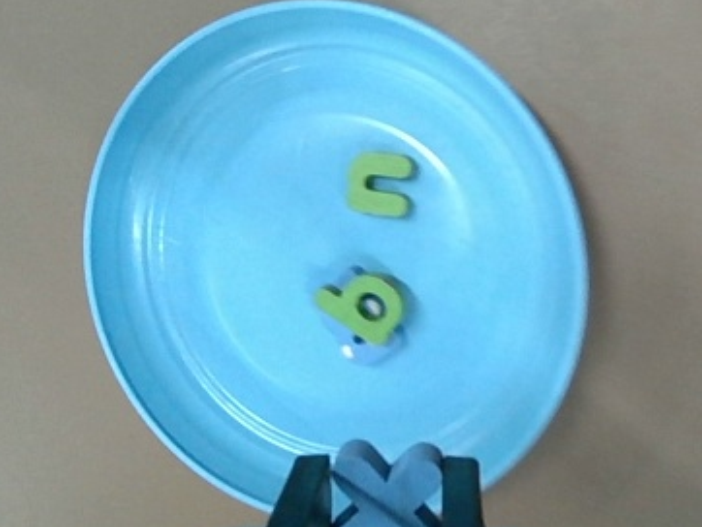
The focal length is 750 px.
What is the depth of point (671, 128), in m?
0.264
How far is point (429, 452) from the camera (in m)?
0.153
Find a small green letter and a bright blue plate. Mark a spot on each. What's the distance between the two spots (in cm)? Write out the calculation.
Small green letter: pixel (367, 305), depth ≈ 29.5 cm
Bright blue plate: pixel (220, 221), depth ≈ 30.8 cm
Difference across the image ≈ 7.0 cm
Depth difference = 30.8 - 29.5 = 1.3 cm
Total distance = √(difference across the image² + depth difference²) = √(7.0² + 1.3²) = 7.1 cm
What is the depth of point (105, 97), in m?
0.320
